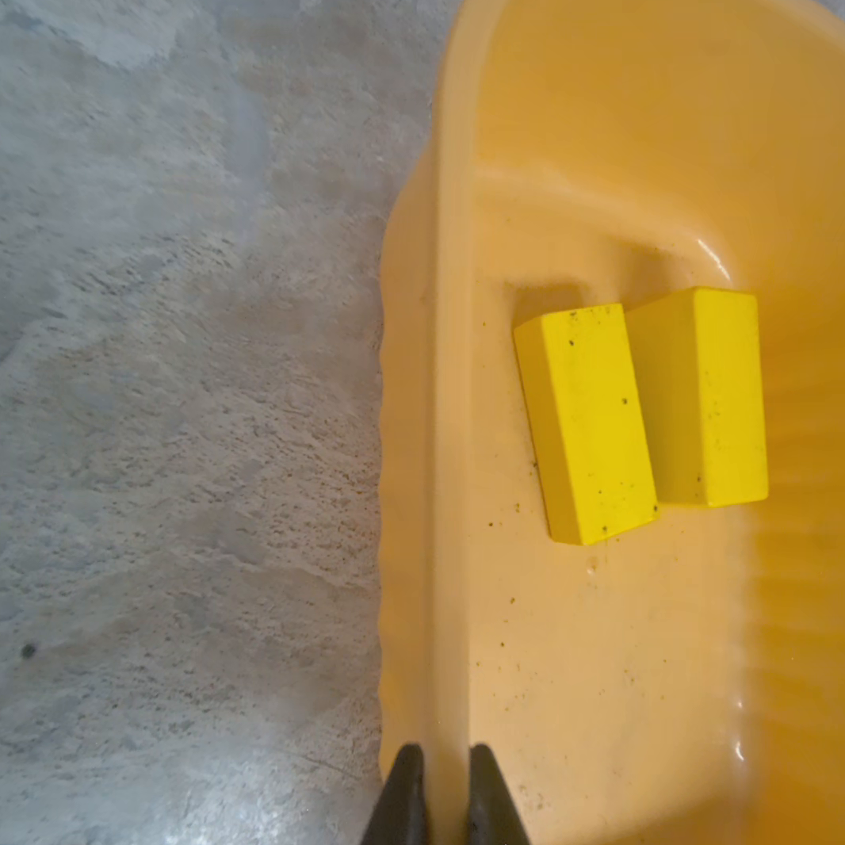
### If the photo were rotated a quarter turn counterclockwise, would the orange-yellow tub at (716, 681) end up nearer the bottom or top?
top

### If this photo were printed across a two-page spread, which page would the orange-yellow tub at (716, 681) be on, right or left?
right

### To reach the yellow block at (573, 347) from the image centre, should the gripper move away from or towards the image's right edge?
towards

